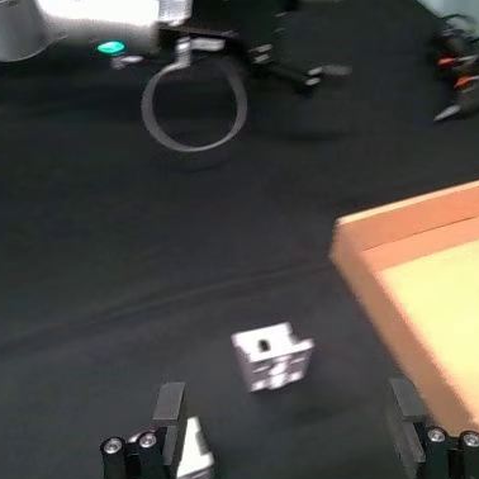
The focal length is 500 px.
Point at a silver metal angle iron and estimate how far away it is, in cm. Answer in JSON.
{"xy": [273, 356], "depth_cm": 27.6}
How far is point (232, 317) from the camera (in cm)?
34.0
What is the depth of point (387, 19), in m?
0.67
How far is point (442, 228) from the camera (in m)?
0.41
